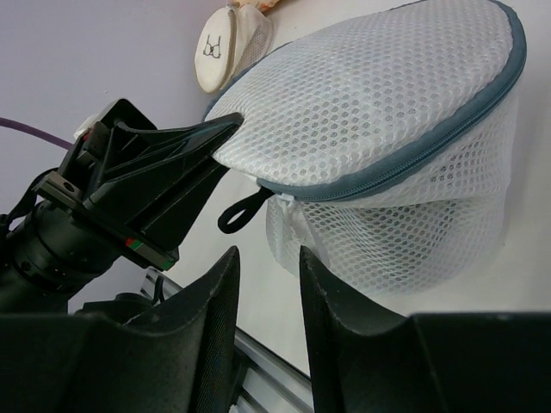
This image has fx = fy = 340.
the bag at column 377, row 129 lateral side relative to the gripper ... right
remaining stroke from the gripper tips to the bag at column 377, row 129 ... 2 centimetres
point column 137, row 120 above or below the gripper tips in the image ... above
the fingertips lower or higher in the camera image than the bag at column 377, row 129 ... lower
